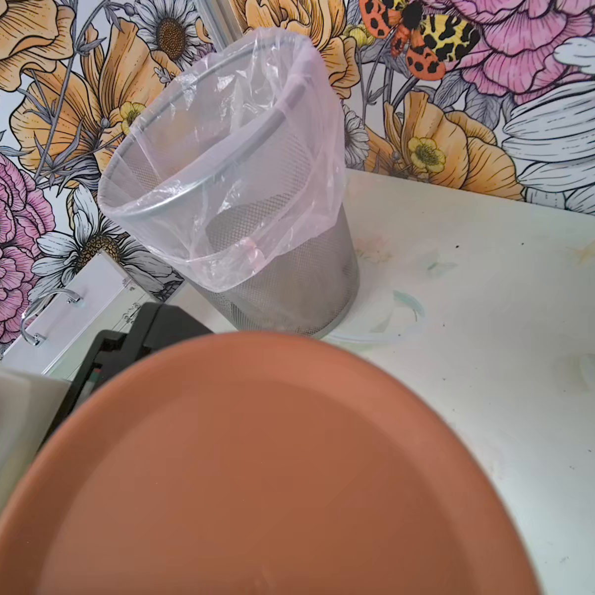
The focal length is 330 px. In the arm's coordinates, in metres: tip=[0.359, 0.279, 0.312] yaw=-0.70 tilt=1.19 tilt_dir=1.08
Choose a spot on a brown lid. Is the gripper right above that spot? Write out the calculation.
Brown lid: pixel (167, 490)
Where the gripper would land: (407, 569)
Offset right in the image: about 0.004 m
Offset up in the image: about -0.007 m (as if seen from straight overhead; perspective puts the point's pixel above the landing spot)
Image right, in the arm's axes = (cos(yaw), sin(yaw)) = (cos(-0.70), sin(-0.70)) = (0.765, -0.644)
Image up, in the arm's axes = (-sin(yaw), cos(yaw)) = (0.644, 0.765)
Move = offset right * image right + offset up * image up = 0.004 * (0.765, -0.644) + (-0.007) * (0.644, 0.765) = (-0.001, -0.008) m
Goal = tip + move = (0.359, 0.279) + (-0.001, -0.008) = (0.358, 0.271) m
Length of the move = sqrt((-0.001)^2 + (-0.008)^2) = 0.008 m
Lined up (within 0.02 m)? 0.008 < 0.02, so yes
